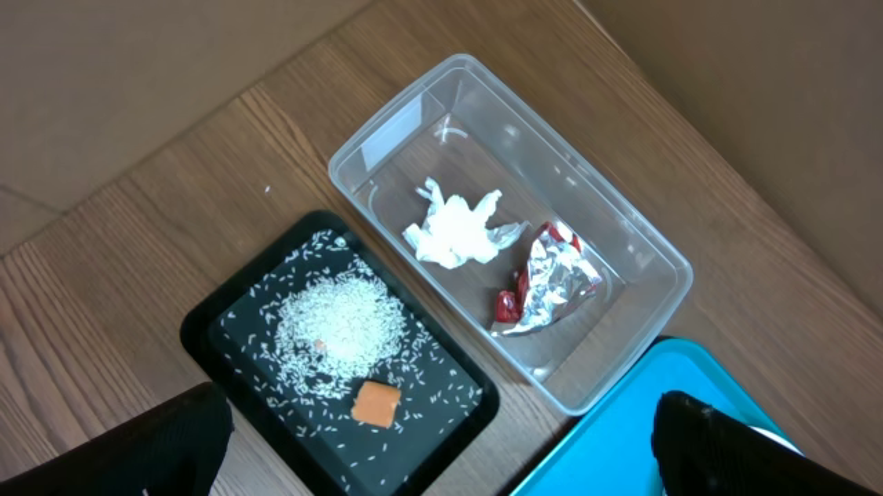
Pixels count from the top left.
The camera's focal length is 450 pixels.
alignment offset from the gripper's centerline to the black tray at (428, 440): 1.5 cm left; 30.0 cm down
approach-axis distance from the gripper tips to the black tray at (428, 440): 25.0 cm
